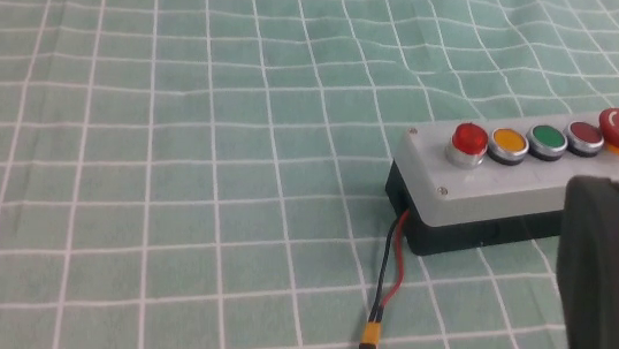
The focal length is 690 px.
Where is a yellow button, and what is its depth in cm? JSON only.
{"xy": [506, 138], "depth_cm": 50.2}
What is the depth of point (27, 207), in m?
0.481
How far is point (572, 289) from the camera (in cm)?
11.0
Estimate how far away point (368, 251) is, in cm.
50.0
